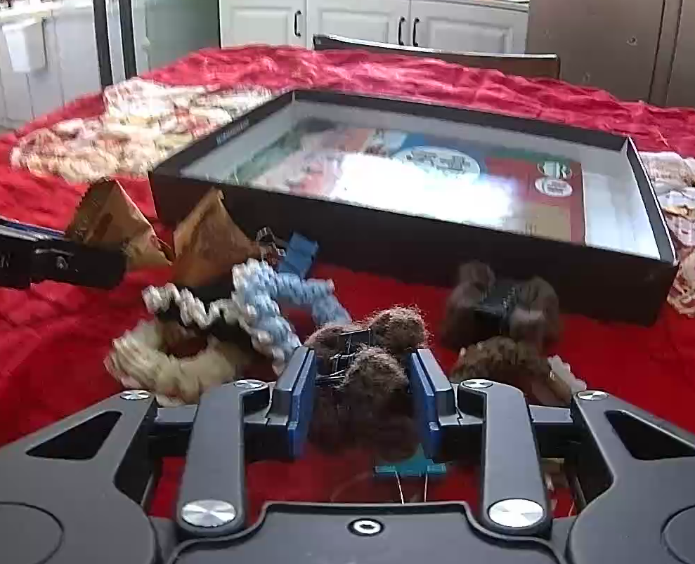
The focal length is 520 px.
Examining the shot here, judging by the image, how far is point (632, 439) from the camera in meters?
0.07

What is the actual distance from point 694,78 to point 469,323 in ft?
4.79

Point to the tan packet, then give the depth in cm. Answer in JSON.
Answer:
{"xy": [108, 217], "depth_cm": 23.1}

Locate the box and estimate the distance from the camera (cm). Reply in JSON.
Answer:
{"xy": [403, 227], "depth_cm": 27.6}

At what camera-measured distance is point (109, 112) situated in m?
0.56

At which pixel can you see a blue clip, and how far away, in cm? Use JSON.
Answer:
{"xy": [301, 248], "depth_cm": 29.6}

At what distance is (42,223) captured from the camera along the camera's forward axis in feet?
1.13

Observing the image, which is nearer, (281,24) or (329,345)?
(329,345)

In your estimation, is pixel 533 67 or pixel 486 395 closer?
pixel 486 395

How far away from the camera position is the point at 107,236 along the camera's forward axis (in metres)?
0.23

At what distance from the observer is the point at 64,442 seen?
0.07m

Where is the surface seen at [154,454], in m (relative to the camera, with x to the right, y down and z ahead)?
(-0.034, 0.031, 0.085)

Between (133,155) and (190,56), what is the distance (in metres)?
0.40

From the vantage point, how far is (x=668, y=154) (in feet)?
1.47

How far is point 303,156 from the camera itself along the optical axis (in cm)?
42.4

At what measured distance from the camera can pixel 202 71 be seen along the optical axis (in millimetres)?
702

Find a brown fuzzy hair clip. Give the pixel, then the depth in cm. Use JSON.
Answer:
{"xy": [368, 389], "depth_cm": 12.6}

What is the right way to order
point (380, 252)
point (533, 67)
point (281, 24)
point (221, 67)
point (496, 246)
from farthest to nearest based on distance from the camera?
point (281, 24)
point (533, 67)
point (221, 67)
point (380, 252)
point (496, 246)

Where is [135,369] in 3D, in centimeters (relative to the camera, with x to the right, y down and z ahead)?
(-8.9, 3.8, 20.6)

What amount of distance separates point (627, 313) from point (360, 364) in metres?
0.19

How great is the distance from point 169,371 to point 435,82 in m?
0.55
